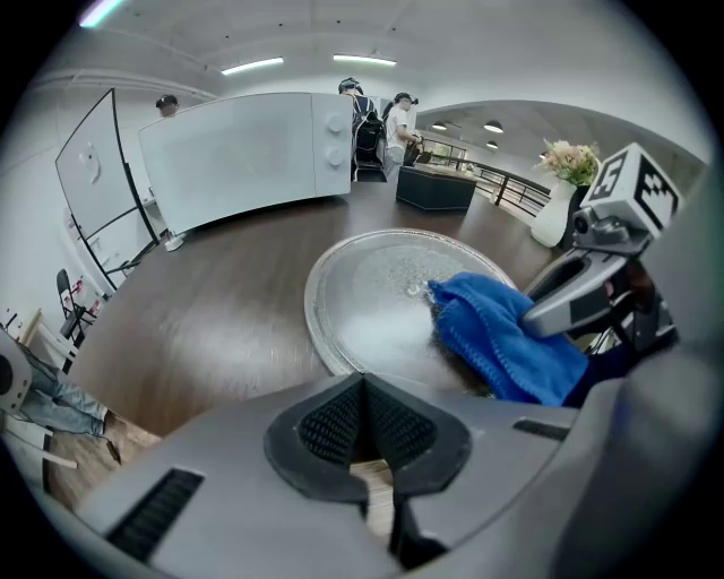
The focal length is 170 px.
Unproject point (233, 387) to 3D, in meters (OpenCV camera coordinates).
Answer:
(-0.102, 0.078, 0.105)

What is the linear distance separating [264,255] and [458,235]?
0.36 meters

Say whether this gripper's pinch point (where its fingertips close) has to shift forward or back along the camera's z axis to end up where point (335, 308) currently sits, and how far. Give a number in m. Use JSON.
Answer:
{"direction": "forward", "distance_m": 0.052}

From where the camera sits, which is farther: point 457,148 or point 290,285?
point 457,148

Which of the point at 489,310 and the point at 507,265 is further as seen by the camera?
the point at 507,265

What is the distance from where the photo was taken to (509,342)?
10.3 cm

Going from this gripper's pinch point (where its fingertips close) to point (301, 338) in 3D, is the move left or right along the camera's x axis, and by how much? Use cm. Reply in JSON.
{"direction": "left", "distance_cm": 6.1}

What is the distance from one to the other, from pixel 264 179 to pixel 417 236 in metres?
0.34

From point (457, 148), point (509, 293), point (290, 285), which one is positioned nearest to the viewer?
point (509, 293)

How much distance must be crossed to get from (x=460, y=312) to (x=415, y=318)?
0.04 metres

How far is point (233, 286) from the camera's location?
0.599ft

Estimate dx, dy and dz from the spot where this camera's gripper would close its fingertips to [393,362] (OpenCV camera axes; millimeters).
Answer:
(16, 4, 17)

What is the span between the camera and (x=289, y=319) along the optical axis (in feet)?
0.51

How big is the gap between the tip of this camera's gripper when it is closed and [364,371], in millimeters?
14

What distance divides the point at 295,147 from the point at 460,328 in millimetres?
434

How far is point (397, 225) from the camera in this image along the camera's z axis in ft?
1.06

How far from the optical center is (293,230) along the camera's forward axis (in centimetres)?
29.3

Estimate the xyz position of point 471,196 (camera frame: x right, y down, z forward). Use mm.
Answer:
(329, -280, 426)

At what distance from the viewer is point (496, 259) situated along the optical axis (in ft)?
0.88

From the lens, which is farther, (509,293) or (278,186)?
(278,186)

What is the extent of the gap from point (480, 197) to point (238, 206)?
0.98 meters

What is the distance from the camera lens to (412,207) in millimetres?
418

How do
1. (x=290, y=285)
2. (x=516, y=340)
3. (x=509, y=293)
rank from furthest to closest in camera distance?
(x=290, y=285), (x=509, y=293), (x=516, y=340)

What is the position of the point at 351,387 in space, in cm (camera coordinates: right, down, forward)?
(-0.6, 5.5, 8.7)

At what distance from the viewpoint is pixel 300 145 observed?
0.955 ft

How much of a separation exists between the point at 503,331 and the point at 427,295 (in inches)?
3.43

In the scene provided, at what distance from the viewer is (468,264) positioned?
0.748 feet
